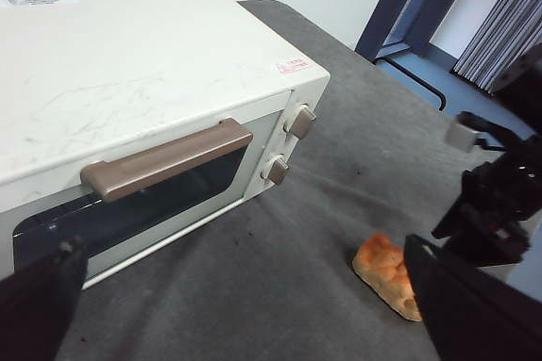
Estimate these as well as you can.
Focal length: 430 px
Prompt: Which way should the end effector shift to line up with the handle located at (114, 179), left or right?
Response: Left

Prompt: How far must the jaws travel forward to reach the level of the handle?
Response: 14.1 cm

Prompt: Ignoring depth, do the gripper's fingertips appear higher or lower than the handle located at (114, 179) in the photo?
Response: Lower

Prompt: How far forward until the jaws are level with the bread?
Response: 31.4 cm

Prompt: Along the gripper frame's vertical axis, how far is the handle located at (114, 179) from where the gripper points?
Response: Down 4.3 cm

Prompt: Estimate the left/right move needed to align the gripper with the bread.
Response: Right 15.2 cm

